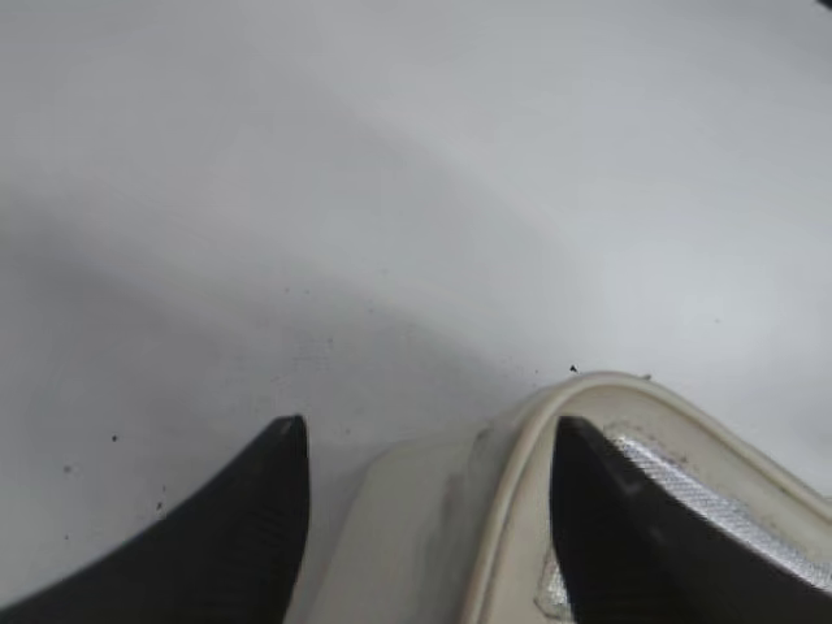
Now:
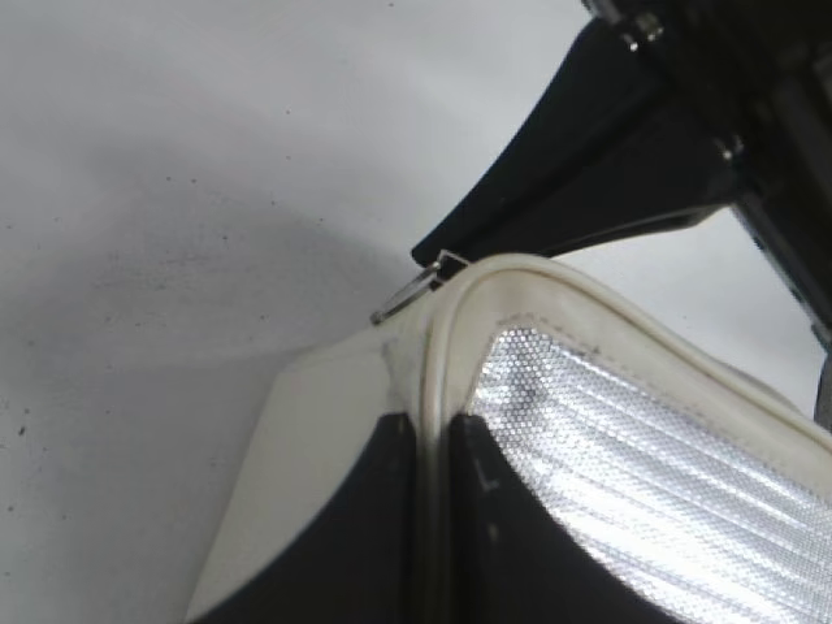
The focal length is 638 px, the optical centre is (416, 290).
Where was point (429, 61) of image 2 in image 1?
[505, 186]
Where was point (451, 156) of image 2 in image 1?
[524, 269]
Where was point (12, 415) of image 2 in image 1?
[147, 489]
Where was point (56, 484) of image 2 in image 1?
hidden
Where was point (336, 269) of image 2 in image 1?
[419, 369]
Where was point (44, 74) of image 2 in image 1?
[192, 207]
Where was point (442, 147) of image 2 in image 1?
[516, 261]
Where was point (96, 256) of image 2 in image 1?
[223, 355]
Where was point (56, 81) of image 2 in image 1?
[201, 212]
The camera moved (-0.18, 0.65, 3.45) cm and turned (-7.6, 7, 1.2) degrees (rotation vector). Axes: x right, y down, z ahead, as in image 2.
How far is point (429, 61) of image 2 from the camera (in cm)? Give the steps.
Match in image 1: (505, 186)
Lens distortion: small
Corrected for the turn = (505, 186) rotated by (7.6, -7, -1.2) degrees = (425, 97)
Shift in y = 97 − 61 = 36 px
Pixels from centre = 97 − 290 = -193 px
Depth = (focal length × move down − pixels from centre × move ahead) / shift = (638 × 0.65 − (-193) × 3.45) / 36 = (414.7 − (-665.85)) / 36 = 1080.55 / 36 = 30.0 cm
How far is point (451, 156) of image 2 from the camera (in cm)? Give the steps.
Match in image 1: (524, 269)
Lens distortion: small
Corrected for the turn = (524, 269) rotated by (7.6, -7, -1.2) degrees = (445, 183)
Shift in y = 183 − 156 = 27 px
Pixels from centre = 183 − 290 = -107 px
Depth = (focal length × move down − pixels from centre × move ahead) / shift = (638 × 0.65 − (-107) × 3.45) / 27 = (414.7 − (-369.15)) / 27 = 783.85 / 27 = 29.0 cm
